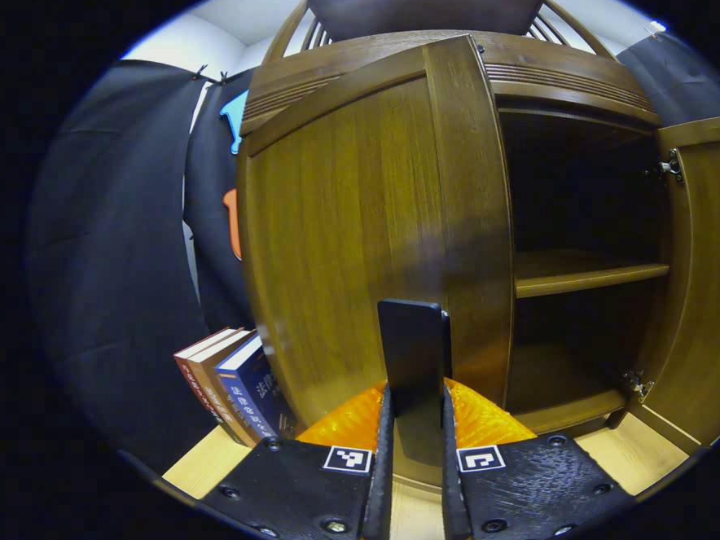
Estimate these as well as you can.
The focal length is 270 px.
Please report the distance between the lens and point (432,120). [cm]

11.7 centimeters

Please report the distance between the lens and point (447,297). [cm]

13.3 centimeters

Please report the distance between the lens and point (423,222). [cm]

13.2 centimeters

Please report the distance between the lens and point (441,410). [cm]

10.3 centimeters

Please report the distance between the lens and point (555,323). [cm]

55.2 centimeters

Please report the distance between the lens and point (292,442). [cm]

7.1 centimeters

